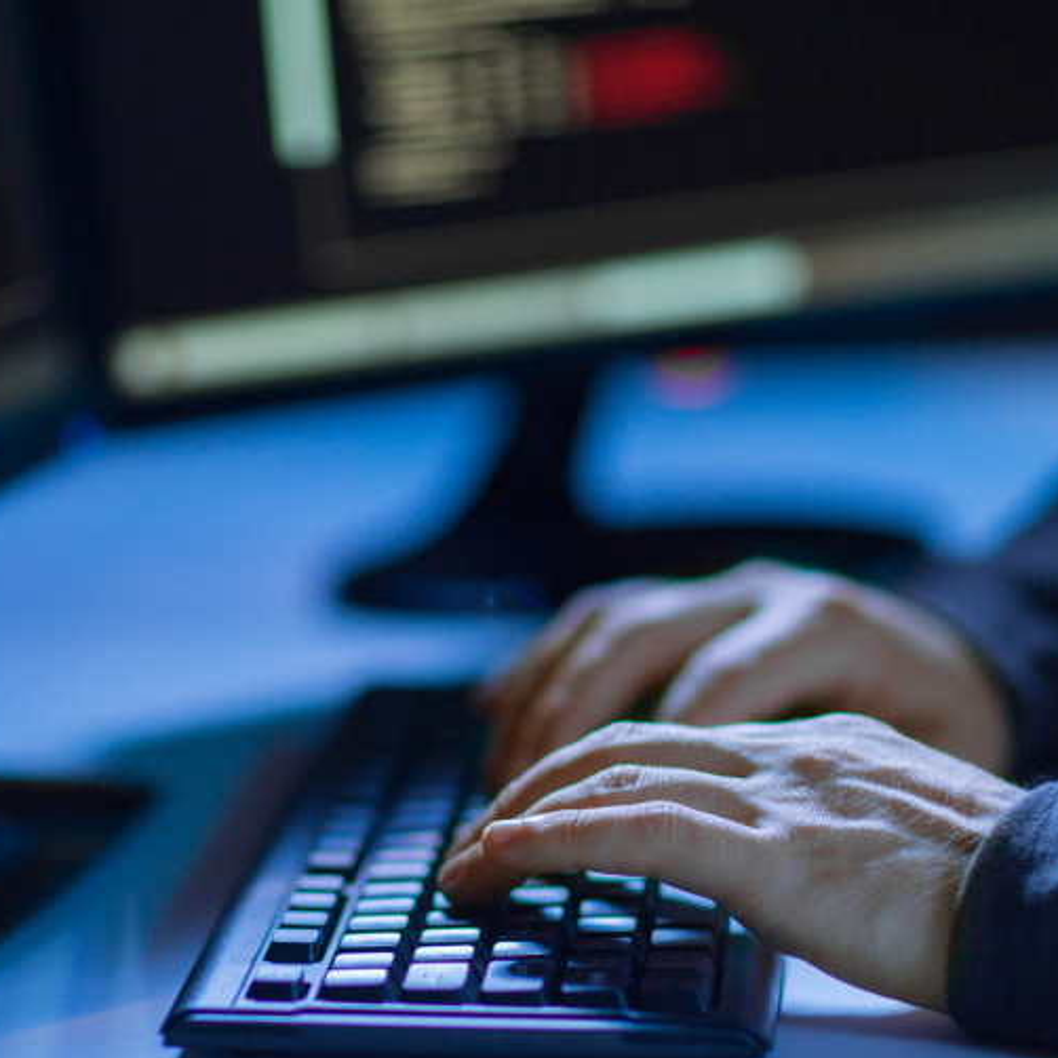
1. which of the keyboard near (x=445, y=962) and the monitor stand near (x=570, y=546) does the camera see from farther away
the monitor stand
